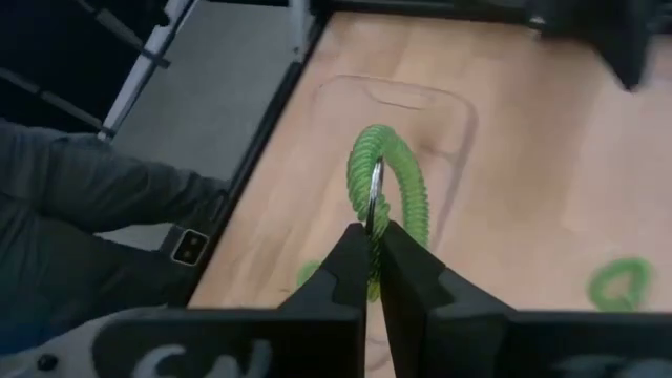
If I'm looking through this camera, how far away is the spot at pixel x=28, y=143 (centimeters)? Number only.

66.2

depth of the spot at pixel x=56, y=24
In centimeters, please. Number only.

159.7

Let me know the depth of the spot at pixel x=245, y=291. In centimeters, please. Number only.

42.5

